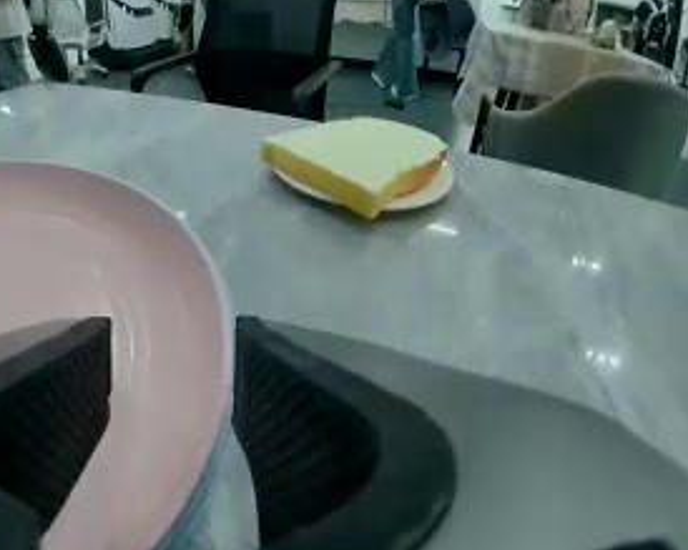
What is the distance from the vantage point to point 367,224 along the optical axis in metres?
0.27

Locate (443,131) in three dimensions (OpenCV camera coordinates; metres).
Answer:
(0.709, -0.905, 2.592)

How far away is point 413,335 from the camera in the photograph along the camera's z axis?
8.14 inches

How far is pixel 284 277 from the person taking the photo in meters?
0.22

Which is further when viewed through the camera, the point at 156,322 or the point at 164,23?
the point at 164,23

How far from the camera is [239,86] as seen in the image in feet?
3.58

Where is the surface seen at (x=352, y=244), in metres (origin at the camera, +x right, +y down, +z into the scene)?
(0.006, -0.019, 0.253)

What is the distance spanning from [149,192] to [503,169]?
31.3 cm

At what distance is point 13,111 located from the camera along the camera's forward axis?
1.100ft

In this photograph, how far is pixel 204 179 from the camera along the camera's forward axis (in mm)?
283

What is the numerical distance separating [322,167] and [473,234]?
0.11 m

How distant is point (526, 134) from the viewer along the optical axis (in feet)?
2.58

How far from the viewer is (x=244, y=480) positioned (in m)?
0.15

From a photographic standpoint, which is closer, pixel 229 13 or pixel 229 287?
pixel 229 287

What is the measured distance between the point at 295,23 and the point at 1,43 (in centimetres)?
161.9

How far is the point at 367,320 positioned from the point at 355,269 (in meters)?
0.04

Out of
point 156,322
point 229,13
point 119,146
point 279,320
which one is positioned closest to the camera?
point 156,322

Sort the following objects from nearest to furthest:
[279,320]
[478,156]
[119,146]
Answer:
[279,320], [119,146], [478,156]

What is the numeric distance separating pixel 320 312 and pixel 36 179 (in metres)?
0.16

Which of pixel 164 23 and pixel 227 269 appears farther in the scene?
pixel 164 23

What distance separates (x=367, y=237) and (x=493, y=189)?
136 millimetres

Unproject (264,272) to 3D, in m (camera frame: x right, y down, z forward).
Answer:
(-0.044, 0.000, 0.220)

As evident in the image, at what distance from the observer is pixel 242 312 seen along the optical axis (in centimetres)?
19.5
